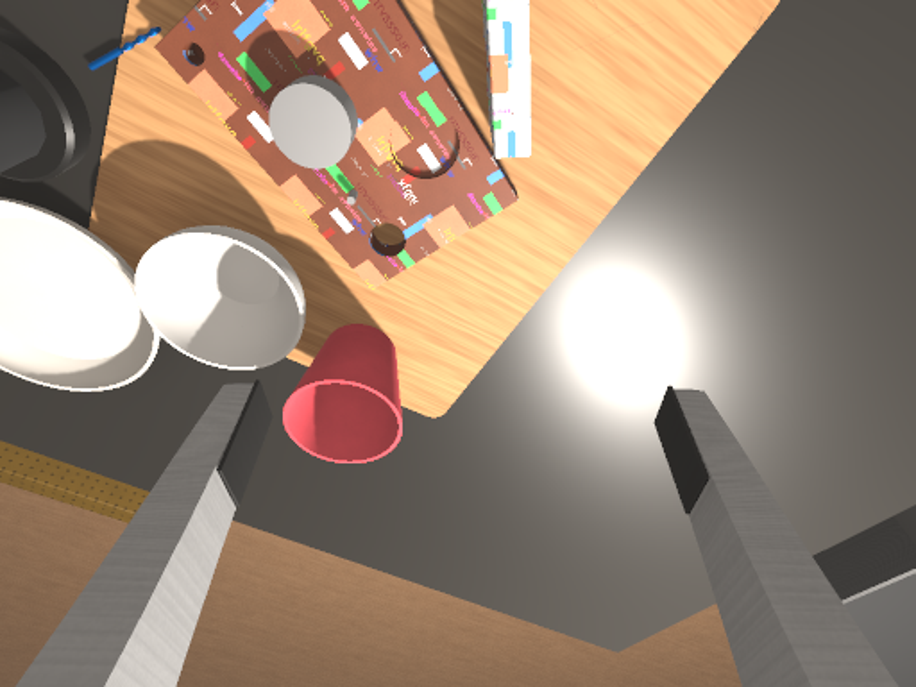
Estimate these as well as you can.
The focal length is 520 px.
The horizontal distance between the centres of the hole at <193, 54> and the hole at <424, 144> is 14.3 centimetres.
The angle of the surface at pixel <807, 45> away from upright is 90°.
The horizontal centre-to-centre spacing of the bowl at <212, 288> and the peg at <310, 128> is 14.8 centimetres.
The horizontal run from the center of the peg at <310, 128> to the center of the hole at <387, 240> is 9.1 centimetres.
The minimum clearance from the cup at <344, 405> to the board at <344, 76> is 4.4 centimetres.
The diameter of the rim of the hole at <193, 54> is 1.2 centimetres.
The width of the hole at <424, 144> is 4.5 centimetres.
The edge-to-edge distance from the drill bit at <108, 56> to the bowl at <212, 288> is 10.5 centimetres.
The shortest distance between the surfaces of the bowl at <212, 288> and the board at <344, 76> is 3.2 centimetres.
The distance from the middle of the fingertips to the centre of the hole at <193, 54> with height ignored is 16.0 centimetres.
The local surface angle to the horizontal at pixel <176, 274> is 52°.
